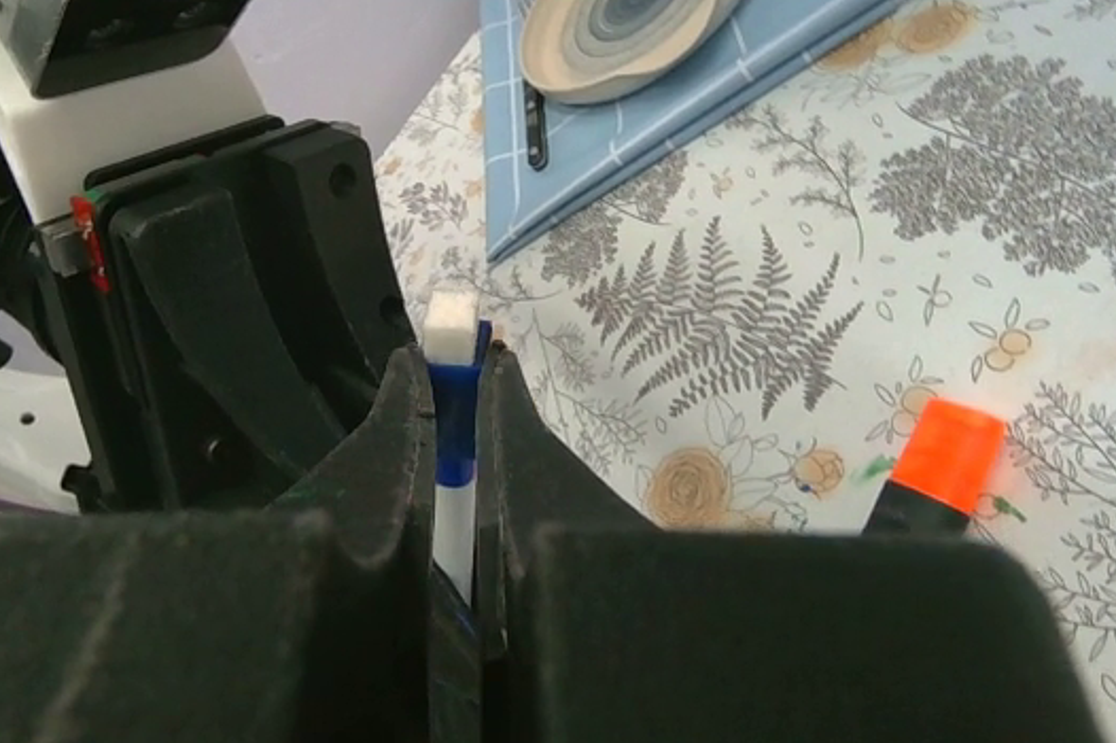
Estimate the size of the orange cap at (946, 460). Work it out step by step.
Real span: about 3.2 cm
Edge pixels: (930, 498), (970, 409)
Span in the image = sqrt((970 - 930)^2 + (498 - 409)^2) = 98 px
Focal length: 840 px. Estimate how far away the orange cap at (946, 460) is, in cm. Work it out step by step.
Distance = focal length * real span / span in the image = 840 * 3.2 / 98 = 27.4 cm
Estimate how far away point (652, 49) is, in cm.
49.9
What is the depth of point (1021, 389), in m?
0.275
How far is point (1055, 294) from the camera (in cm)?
28.2
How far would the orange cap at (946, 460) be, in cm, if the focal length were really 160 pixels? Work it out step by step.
Distance = focal length * real span / span in the image = 160 * 3.2 / 98 = 5.2 cm
